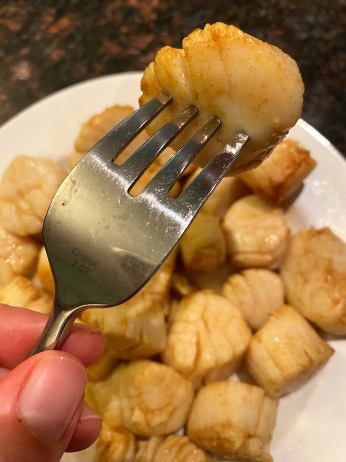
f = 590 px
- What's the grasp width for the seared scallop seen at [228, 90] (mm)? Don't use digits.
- Thirty-six millimetres
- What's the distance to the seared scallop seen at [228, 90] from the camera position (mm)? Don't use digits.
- One hundred fifty-three millimetres
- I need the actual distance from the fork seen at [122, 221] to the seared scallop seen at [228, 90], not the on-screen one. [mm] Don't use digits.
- Forty-four millimetres
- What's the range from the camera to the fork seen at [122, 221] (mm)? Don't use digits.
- One hundred forty-nine millimetres
